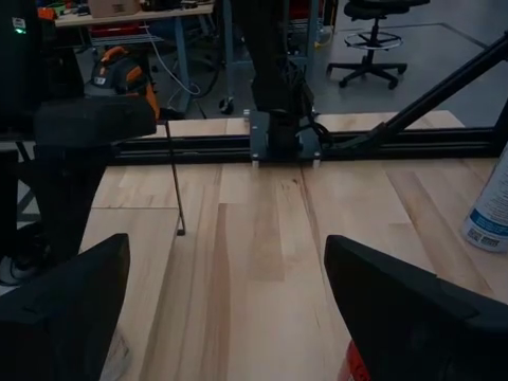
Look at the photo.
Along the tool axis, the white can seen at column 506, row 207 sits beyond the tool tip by 258mm.
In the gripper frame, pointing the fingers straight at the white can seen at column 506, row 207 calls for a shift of 329mm right and 90mm down.
